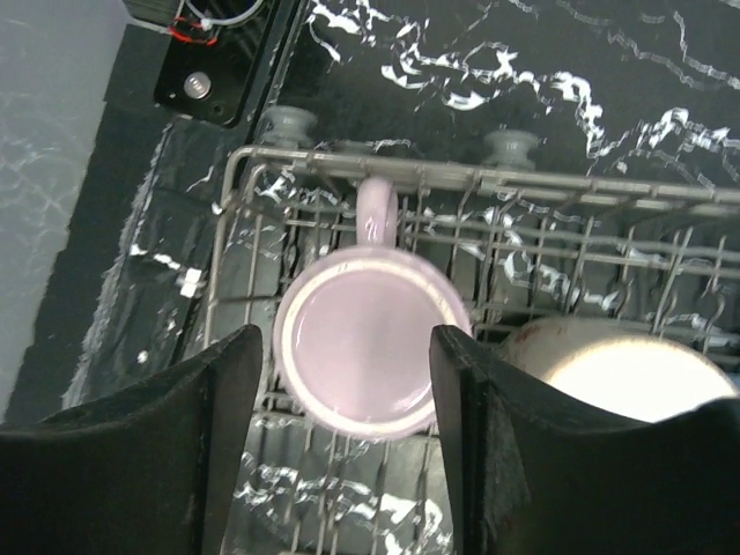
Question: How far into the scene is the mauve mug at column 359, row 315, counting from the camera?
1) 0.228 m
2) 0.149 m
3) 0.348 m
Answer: 1

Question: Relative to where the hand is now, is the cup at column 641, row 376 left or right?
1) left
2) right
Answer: 2

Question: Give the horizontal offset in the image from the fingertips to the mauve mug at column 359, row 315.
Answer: Right by 0.003 m

